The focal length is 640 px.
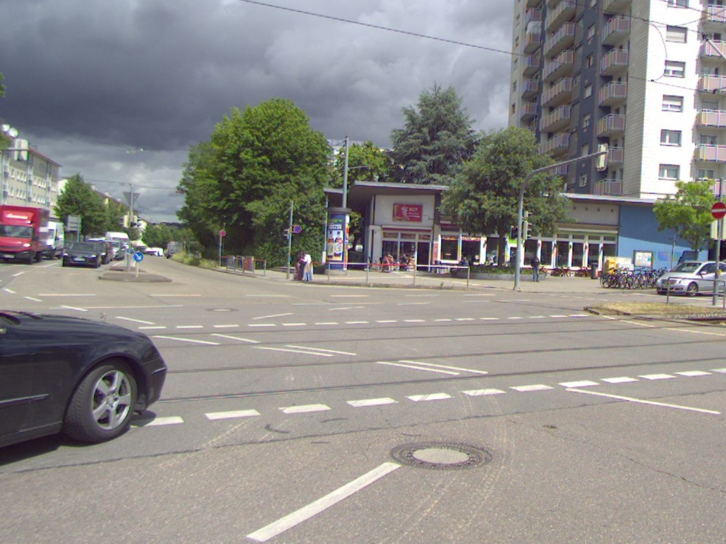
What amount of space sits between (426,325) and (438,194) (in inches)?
1440

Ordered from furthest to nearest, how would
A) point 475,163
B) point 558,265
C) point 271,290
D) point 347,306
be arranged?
1. point 558,265
2. point 475,163
3. point 271,290
4. point 347,306

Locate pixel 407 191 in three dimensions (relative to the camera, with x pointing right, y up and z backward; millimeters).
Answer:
(3458, 5957, -49272)

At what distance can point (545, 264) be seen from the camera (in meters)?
48.6

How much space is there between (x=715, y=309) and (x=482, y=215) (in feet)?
67.4

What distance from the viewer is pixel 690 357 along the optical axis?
9.51m

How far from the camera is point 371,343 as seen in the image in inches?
398

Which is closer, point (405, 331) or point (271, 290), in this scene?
point (405, 331)

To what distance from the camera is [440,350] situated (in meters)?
9.76

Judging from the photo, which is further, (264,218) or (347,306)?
(264,218)

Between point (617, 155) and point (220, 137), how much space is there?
36766 mm

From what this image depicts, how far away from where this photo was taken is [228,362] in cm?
859

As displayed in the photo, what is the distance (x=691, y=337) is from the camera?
11723 mm

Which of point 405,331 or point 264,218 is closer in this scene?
point 405,331

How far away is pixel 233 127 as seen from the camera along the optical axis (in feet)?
189

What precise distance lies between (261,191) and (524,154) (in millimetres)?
22328

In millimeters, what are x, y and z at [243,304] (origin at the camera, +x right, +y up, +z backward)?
(-2930, -757, -16165)

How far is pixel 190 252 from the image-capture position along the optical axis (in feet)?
202

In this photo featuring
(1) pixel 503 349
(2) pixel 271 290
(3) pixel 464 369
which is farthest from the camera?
(2) pixel 271 290

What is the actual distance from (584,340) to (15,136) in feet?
101

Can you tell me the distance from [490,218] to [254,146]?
22954 mm

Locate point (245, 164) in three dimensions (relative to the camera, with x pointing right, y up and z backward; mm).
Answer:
(-9643, 8523, -53740)

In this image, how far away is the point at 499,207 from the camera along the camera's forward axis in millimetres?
37859
